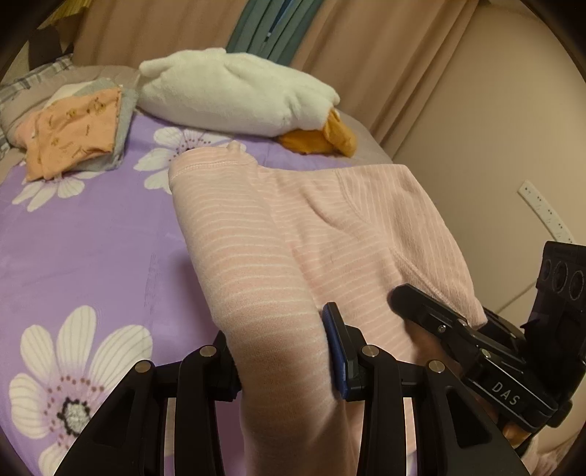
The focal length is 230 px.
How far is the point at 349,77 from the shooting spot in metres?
0.978

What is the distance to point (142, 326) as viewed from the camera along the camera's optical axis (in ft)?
0.662

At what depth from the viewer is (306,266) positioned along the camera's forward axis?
131 millimetres

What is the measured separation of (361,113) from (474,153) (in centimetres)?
72.3

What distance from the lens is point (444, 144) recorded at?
1.029 m

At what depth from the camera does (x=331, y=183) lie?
0.567ft

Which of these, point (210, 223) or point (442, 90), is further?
point (442, 90)

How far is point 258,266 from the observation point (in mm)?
90

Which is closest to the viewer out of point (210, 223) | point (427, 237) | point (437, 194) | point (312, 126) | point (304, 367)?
point (304, 367)

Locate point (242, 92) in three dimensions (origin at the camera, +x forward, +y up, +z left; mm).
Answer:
(377, 330, 103)

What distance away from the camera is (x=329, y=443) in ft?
0.217

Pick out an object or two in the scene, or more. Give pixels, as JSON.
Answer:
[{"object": "purple flowered bedsheet", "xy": [91, 234]}]

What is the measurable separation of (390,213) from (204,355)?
155mm

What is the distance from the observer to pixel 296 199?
0.155m

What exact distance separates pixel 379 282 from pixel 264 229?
3.16 inches

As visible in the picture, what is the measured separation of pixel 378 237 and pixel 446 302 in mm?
66

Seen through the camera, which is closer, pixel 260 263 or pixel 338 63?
pixel 260 263

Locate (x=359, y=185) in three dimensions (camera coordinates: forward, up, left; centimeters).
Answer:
(17.7, 5.5, -5.6)
